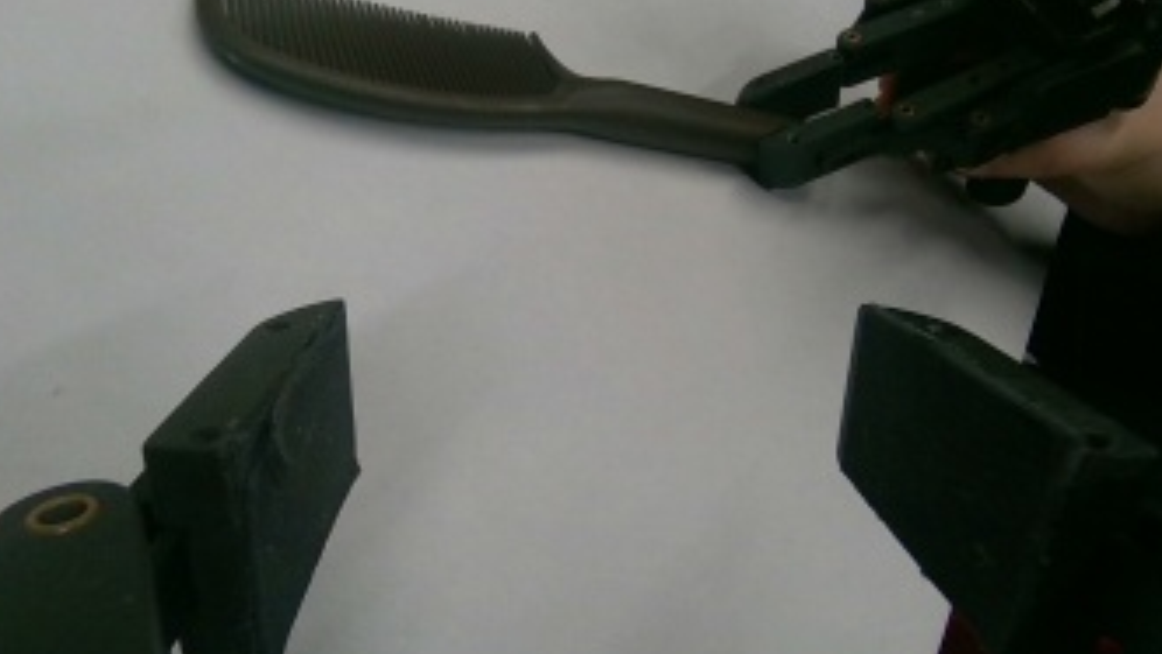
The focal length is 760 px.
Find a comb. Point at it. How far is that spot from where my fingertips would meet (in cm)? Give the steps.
Where the fingertips would meet: at (589, 356), depth ≈ 11.2 cm
Comb: at (369, 57), depth ≈ 21.0 cm
Ahead = object depth − fingertip depth = 21.0 − 11.2 = 9.8 cm
Right of the fingertips ≈ -5.2 cm
Down from the fingertips ≈ -8.1 cm
Straight-line distance = √(ahead² + right² + down²) = √(9.8² + (-5.2)² + (-8.1)²) = 13.7 cm
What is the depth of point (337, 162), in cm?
19.4
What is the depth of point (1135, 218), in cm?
32.2
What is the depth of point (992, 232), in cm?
34.5
